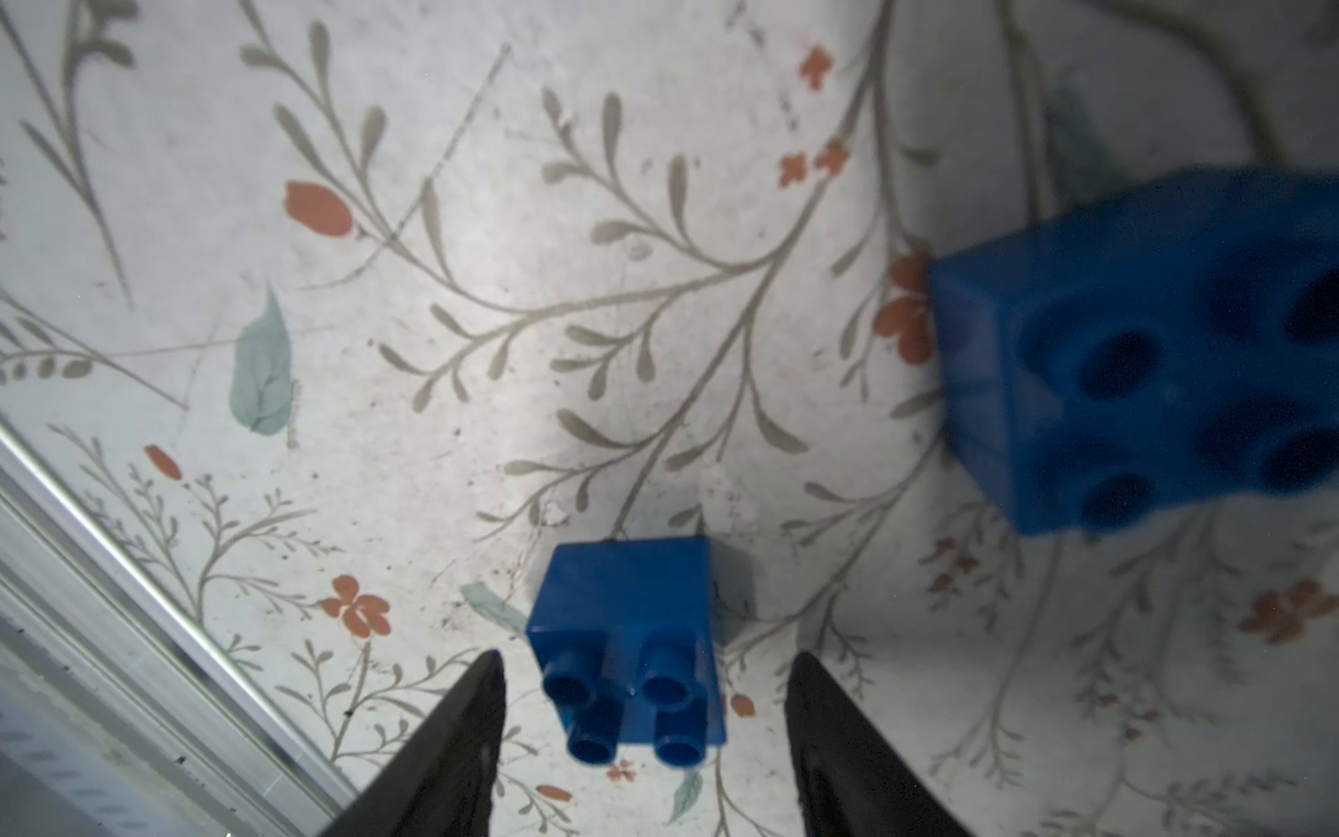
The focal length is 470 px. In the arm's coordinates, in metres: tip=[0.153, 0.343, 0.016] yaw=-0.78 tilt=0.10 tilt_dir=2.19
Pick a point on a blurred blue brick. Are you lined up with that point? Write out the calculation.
Blurred blue brick: pixel (1145, 378)
Spot straight below the gripper: (653, 676)
Error right in the image ~ 0.051 m
Error up in the image ~ 0.069 m
Image right, in the arm's axes = (cos(yaw), sin(yaw)) = (cos(-0.78), sin(-0.78)) = (0.711, -0.703)
Image up, in the arm's axes = (-sin(yaw), cos(yaw)) = (0.703, 0.711)
Move = error right * image right + error up * image up = 0.051 * (0.711, -0.703) + 0.069 * (0.703, 0.711) = (0.085, 0.013) m
Goal = tip + move = (0.153, 0.343) + (0.085, 0.013) = (0.238, 0.356) m
Length of the move = sqrt(0.085**2 + 0.013**2) = 0.086 m
Lined up (within 0.02 m)? 0.086 >= 0.02, so no
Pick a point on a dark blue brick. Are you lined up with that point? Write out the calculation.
Dark blue brick: pixel (625, 622)
Spot straight below the gripper: (653, 676)
Error right in the image ~ -0.003 m
Error up in the image ~ 0.025 m
Image right, in the arm's axes = (cos(yaw), sin(yaw)) = (cos(-0.78), sin(-0.78)) = (0.711, -0.703)
Image up, in the arm's axes = (-sin(yaw), cos(yaw)) = (0.703, 0.711)
Move = error right * image right + error up * image up = -0.003 * (0.711, -0.703) + 0.025 * (0.703, 0.711) = (0.015, 0.020) m
Goal = tip + move = (0.153, 0.343) + (0.015, 0.020) = (0.168, 0.363) m
Length of the move = sqrt(0.015**2 + 0.020**2) = 0.025 m
Lined up (within 0.02 m)? 0.025 >= 0.02, so no
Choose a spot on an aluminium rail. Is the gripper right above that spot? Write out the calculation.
Aluminium rail: pixel (144, 580)
Spot straight below the gripper: (653, 676)
Error right in the image ~ -0.129 m
Error up in the image ~ 0.000 m
Image right, in the arm's axes = (cos(yaw), sin(yaw)) = (cos(-0.78), sin(-0.78)) = (0.711, -0.703)
Image up, in the arm's axes = (-sin(yaw), cos(yaw)) = (0.703, 0.711)
Move = error right * image right + error up * image up = -0.129 * (0.711, -0.703) + 0.000 * (0.703, 0.711) = (-0.092, 0.091) m
Goal = tip + move = (0.153, 0.343) + (-0.092, 0.091) = (0.061, 0.434) m
Length of the move = sqrt((-0.092)**2 + 0.091**2) = 0.129 m
Lined up (within 0.02 m)? 0.129 >= 0.02, so no
